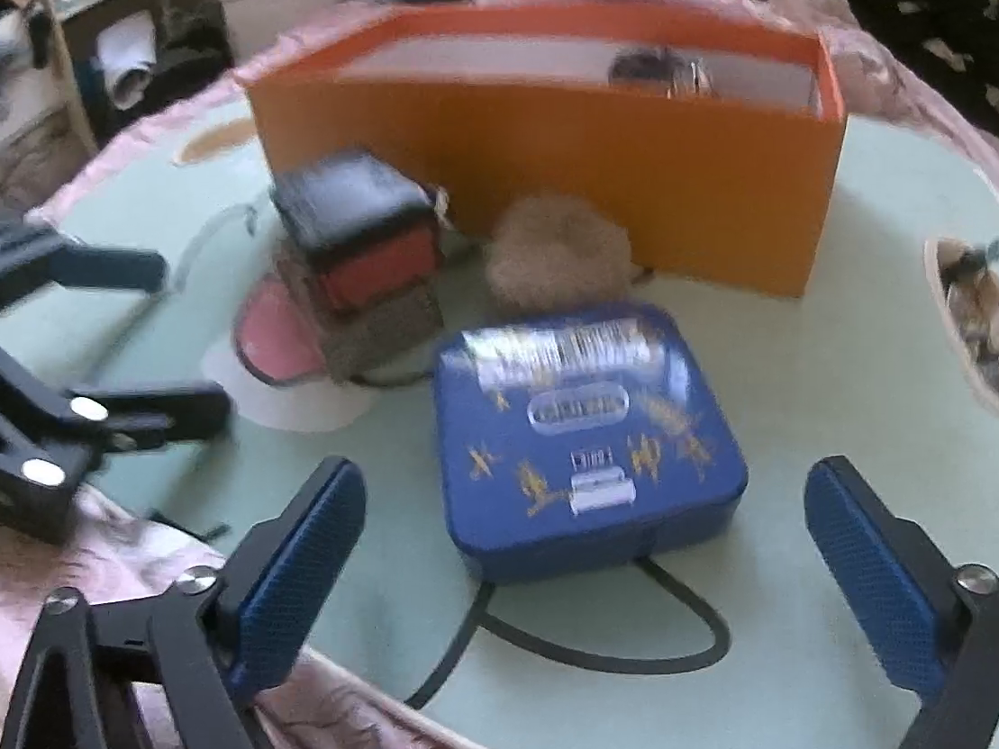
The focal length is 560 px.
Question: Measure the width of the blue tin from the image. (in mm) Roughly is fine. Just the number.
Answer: 63

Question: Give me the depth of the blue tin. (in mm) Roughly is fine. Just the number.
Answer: 116

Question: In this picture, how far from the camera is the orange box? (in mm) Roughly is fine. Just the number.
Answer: 171

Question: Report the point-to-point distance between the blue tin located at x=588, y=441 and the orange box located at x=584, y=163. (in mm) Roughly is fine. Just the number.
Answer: 92

